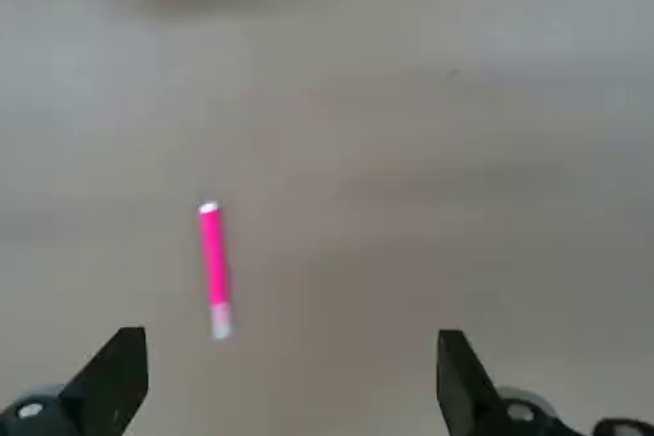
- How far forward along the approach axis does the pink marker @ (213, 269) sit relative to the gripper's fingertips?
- 30.0 centimeters in the pointing direction.
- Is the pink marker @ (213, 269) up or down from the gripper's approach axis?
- You'd move down.
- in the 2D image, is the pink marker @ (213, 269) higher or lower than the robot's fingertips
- The pink marker @ (213, 269) is higher in the 2D image.
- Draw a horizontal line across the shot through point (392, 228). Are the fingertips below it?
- Yes.
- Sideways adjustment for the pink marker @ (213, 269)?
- 9.8 centimeters left.
